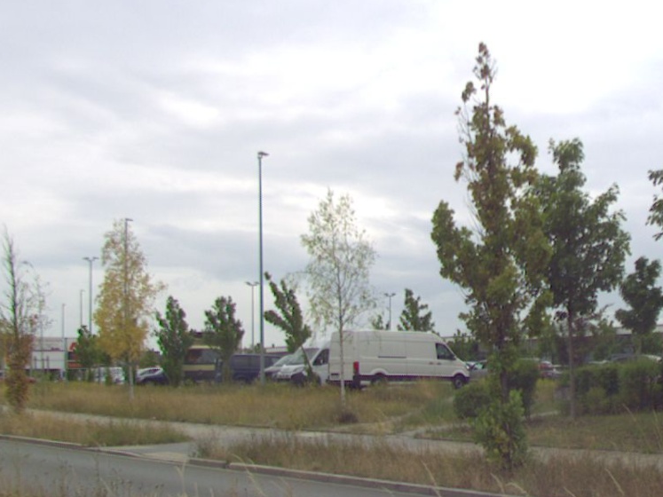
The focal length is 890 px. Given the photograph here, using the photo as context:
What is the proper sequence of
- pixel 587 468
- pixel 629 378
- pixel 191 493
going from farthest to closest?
pixel 629 378, pixel 587 468, pixel 191 493

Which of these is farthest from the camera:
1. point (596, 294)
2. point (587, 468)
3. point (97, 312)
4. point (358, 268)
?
point (97, 312)

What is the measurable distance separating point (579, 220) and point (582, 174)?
69.5 inches

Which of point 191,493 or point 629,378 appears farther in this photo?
point 629,378

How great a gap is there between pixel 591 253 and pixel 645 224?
334cm

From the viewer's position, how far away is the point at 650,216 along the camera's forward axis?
1622cm

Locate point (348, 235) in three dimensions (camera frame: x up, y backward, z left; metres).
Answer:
(0.36, -26.61, -0.55)

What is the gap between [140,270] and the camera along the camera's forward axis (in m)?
37.0

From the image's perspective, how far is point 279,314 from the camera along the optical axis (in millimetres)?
36228

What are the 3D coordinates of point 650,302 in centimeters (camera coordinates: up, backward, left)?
(-210, -3582, -1340)

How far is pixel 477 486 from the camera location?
11.1 meters

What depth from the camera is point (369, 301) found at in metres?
26.1

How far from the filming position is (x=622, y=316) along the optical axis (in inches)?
1430

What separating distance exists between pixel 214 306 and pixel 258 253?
14.2ft

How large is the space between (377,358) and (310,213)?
34.7 ft

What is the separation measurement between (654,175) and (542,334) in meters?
6.67

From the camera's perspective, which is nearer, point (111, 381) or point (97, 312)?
point (97, 312)

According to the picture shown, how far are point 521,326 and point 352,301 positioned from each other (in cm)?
1323

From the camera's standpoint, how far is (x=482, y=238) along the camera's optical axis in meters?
12.7

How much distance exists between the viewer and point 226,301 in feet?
143

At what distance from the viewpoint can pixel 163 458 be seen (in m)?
17.0

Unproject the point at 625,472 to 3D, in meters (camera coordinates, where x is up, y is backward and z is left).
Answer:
(-2.86, -11.08, -3.87)

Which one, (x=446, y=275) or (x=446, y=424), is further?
(x=446, y=424)
